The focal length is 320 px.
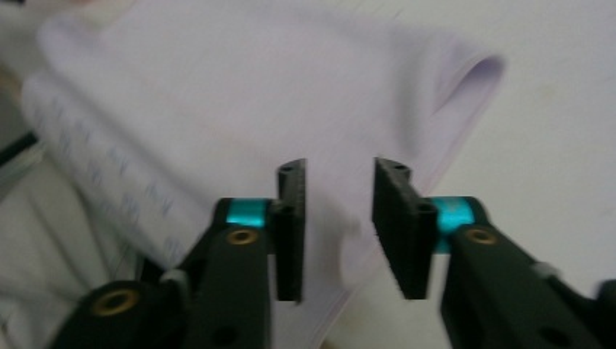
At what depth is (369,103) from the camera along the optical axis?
8.04 inches

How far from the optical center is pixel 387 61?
8.73 inches

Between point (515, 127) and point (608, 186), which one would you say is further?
point (515, 127)

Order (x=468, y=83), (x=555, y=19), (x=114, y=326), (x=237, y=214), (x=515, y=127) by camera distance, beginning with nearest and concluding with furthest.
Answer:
(x=114, y=326) → (x=237, y=214) → (x=515, y=127) → (x=468, y=83) → (x=555, y=19)

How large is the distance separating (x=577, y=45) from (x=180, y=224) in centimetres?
27.9

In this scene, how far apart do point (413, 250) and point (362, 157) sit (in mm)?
111

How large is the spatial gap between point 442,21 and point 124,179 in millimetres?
260

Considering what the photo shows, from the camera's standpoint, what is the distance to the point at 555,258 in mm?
140

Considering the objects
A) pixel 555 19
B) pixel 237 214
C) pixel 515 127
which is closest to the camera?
pixel 237 214

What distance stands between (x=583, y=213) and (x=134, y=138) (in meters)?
0.25

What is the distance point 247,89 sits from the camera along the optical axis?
233mm

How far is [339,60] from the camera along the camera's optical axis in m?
0.23

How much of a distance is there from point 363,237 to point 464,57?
139 mm

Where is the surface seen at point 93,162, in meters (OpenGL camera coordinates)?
(-0.135, 0.008, -0.198)

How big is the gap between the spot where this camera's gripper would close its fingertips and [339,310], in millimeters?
51

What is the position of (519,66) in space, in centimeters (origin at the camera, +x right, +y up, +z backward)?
(14.2, 7.3, -21.1)

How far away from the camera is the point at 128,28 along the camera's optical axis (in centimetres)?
30.8

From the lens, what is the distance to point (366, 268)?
138mm

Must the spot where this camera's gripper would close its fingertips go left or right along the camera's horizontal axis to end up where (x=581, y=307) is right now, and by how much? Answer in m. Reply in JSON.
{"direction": "right", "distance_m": 0.039}

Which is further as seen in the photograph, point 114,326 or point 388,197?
point 388,197

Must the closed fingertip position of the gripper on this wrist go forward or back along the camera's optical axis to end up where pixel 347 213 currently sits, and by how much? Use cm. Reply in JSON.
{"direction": "forward", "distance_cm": 4.6}

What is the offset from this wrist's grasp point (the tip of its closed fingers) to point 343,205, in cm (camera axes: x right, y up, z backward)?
(1.0, -1.0, -5.1)

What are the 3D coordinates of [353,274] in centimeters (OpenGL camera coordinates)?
(2.0, -4.3, -13.5)

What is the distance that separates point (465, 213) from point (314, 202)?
9.5 cm

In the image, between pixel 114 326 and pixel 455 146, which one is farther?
pixel 455 146

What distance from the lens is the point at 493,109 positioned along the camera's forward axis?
7.60 inches

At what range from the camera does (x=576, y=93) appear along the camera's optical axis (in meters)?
0.19
